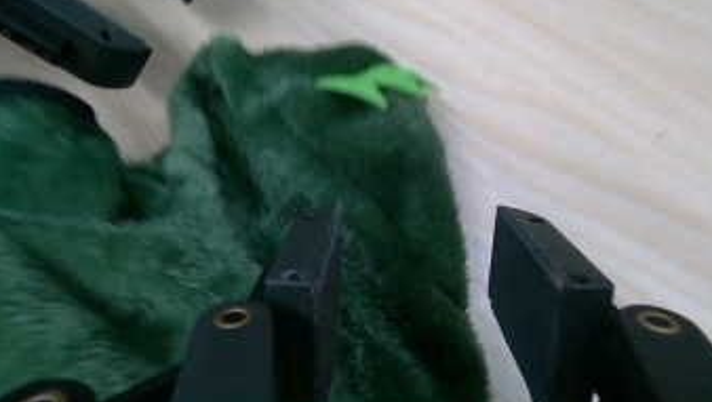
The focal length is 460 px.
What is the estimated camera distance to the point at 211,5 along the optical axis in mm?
215

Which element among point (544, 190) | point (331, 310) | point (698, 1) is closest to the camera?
point (331, 310)

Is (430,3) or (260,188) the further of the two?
(430,3)

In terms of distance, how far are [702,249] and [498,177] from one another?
6.8 centimetres

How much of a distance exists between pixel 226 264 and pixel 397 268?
1.61 inches

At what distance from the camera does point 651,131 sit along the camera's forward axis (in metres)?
0.16

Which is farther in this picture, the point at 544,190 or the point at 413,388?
the point at 544,190

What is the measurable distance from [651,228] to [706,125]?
50mm

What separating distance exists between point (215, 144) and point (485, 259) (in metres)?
0.09

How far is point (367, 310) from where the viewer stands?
110 mm

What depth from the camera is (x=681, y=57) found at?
177mm

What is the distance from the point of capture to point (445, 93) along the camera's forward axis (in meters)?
0.18

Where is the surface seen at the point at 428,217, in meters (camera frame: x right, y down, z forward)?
(0.020, 0.005, 0.127)

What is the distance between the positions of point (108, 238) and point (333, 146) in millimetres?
63

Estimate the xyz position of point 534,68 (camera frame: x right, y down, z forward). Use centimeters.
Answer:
(7.1, -5.3, 18.1)

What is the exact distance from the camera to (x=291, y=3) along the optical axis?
0.21 m

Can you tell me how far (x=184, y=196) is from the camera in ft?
0.45

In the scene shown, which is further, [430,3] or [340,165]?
[430,3]

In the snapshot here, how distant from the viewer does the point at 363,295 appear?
111 millimetres

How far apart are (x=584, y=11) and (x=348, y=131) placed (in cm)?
12.7

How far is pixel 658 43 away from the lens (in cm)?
18.1

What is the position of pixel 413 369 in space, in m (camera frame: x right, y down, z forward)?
(0.015, 0.044, 0.119)

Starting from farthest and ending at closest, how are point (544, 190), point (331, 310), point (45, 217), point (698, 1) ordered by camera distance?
point (698, 1), point (544, 190), point (45, 217), point (331, 310)
